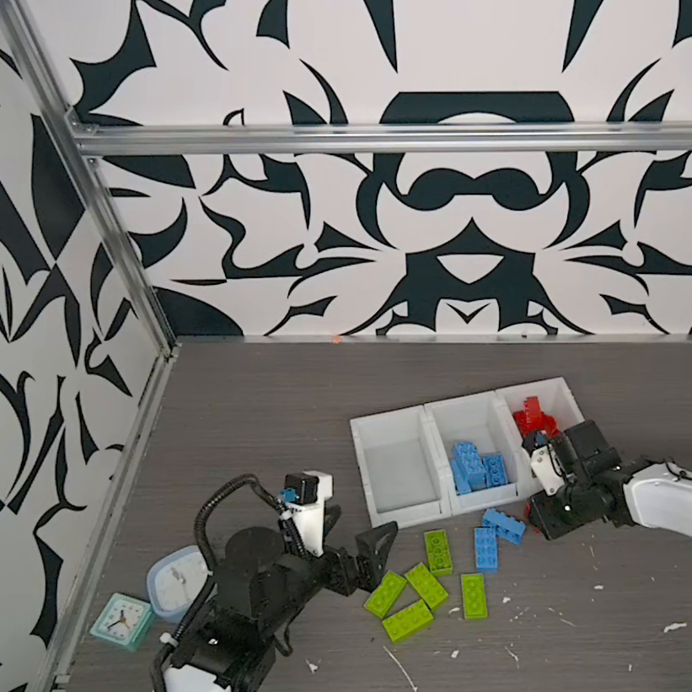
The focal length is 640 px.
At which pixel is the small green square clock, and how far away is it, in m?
(125, 619), 0.871 m
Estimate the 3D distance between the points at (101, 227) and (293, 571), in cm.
74.0
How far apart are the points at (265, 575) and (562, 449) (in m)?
0.393
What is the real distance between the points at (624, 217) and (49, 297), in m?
0.912
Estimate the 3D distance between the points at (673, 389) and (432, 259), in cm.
52.5
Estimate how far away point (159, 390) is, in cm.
121.1
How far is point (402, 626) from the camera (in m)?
0.870
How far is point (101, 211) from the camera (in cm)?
102.8
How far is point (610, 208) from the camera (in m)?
1.081
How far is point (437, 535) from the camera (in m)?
0.952
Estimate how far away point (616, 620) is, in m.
0.893
